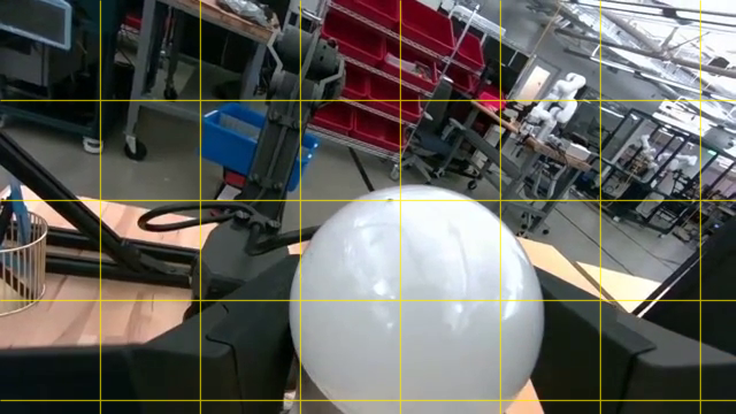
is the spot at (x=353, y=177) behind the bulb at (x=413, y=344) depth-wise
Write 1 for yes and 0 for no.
1
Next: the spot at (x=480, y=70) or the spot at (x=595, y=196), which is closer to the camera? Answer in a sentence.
The spot at (x=480, y=70) is closer to the camera.
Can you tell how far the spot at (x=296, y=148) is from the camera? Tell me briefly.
About 38 cm.
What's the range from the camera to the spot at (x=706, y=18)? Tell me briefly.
Close to 315 cm.
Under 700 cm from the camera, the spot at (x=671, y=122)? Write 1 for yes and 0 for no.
1
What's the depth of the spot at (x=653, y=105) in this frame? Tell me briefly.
537 cm.
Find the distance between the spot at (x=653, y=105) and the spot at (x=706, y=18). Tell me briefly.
About 257 cm.
